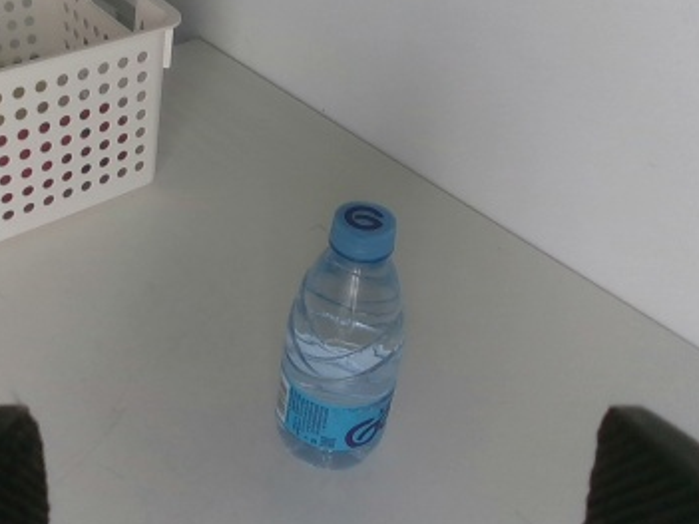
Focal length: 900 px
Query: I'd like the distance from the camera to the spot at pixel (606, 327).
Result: 66.3 cm
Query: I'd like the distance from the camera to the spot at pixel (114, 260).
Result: 64.0 cm
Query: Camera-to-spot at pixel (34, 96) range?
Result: 55.8 cm
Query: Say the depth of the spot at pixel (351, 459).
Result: 51.6 cm
